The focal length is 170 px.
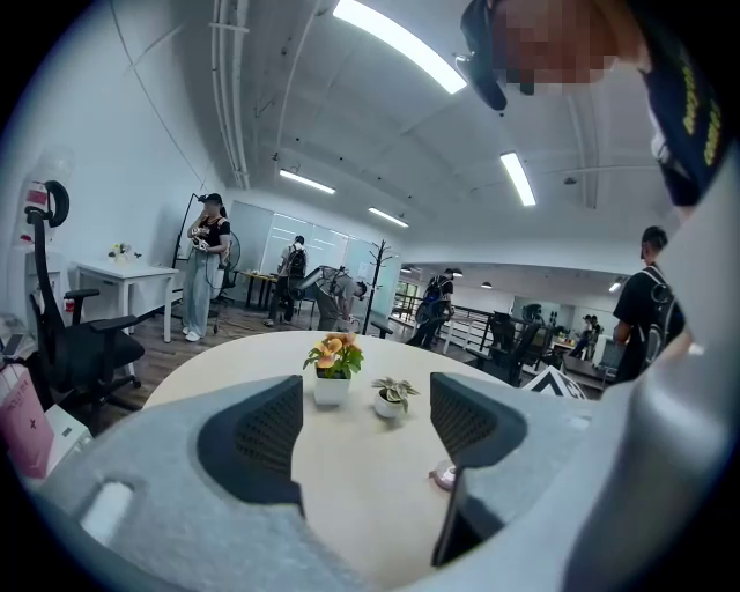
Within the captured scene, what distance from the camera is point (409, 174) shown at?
11.582 ft

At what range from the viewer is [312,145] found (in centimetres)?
304.3

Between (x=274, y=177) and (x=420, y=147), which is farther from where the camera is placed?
(x=274, y=177)

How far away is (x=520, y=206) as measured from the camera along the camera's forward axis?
299.3cm

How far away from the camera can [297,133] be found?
2689 mm

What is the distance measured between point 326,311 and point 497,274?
4470 mm

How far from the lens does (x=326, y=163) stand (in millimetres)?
3358

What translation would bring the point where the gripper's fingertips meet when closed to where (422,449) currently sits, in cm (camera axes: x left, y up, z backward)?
(-8.3, -21.8, -12.0)

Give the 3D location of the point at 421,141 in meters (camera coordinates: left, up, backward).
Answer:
(-0.931, 2.665, -2.493)

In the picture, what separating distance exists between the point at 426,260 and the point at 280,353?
5277 mm

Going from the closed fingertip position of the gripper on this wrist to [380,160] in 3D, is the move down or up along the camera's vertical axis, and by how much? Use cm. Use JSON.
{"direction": "up", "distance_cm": 288.6}

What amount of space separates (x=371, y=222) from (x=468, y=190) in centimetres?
297.9

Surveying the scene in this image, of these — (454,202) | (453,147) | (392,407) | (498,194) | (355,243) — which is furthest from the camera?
(355,243)

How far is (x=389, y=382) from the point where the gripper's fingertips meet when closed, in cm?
26.3

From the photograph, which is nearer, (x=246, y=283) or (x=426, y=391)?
(x=426, y=391)

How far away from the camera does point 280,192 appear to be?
3894mm

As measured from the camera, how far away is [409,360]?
2.206 ft

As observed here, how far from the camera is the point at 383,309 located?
5698 millimetres

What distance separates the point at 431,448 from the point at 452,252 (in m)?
4.975

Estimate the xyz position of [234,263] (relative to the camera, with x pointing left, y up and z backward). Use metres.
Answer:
(3.145, 0.638, -3.450)

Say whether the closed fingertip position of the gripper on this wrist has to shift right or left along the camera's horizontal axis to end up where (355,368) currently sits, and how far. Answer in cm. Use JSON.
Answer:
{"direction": "left", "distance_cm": 3.3}

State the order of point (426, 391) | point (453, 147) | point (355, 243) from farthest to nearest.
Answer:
1. point (355, 243)
2. point (453, 147)
3. point (426, 391)

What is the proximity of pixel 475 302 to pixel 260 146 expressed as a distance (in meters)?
6.694

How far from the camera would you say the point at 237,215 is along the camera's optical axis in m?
3.424

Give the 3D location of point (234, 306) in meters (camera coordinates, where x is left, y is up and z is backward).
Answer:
(2.787, -0.344, -3.070)

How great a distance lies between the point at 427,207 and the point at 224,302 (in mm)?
5736

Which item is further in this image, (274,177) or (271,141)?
(274,177)
